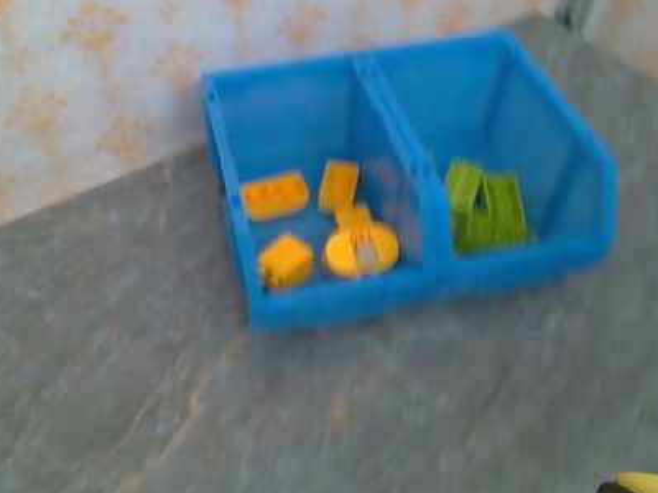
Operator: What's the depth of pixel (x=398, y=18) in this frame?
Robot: ~76.3 centimetres
